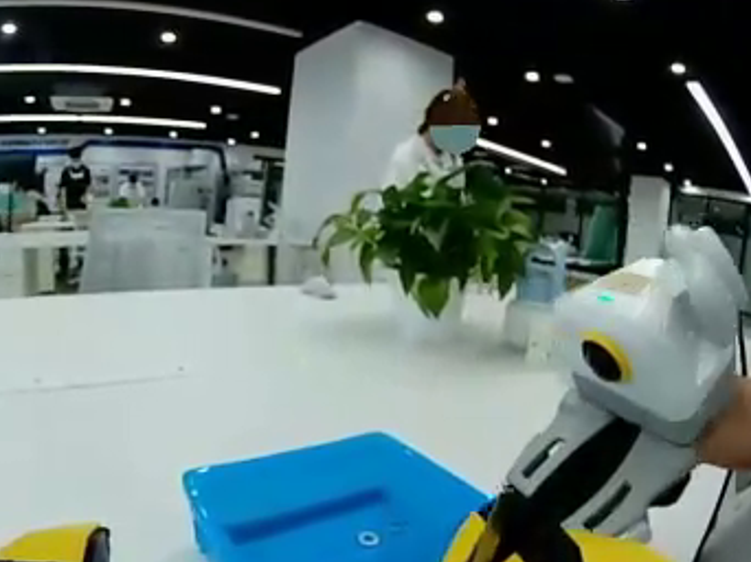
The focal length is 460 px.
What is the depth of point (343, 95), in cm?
310.5
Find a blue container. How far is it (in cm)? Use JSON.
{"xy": [323, 530], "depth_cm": 30.8}
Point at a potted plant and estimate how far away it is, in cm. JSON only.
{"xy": [451, 231], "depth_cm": 74.4}
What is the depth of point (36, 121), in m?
4.14
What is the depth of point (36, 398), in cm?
45.4
